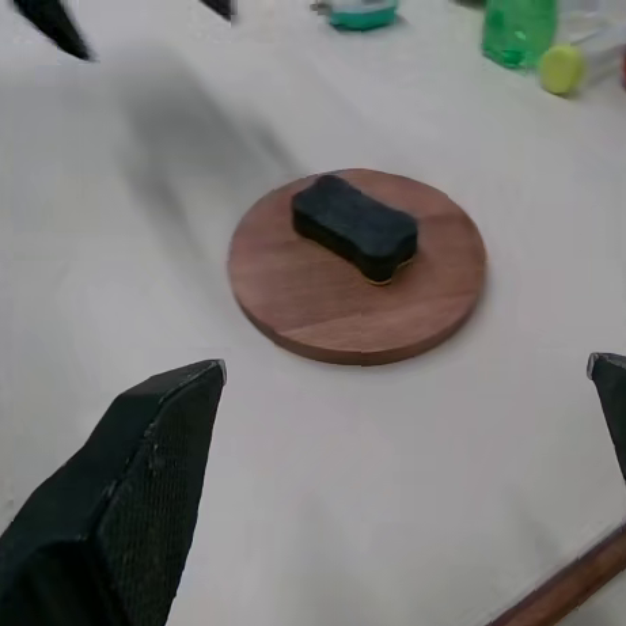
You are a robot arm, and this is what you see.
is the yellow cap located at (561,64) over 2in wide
Nope

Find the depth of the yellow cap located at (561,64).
41.1cm

